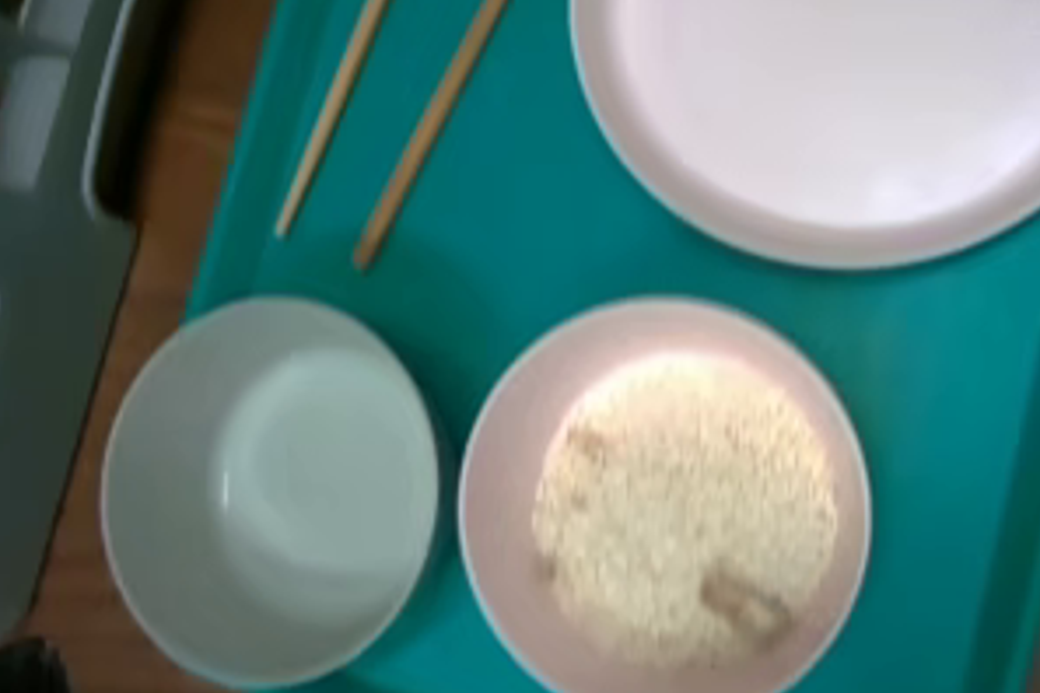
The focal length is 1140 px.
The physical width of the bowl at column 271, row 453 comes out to 109 mm.
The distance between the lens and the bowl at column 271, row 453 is 404 mm.
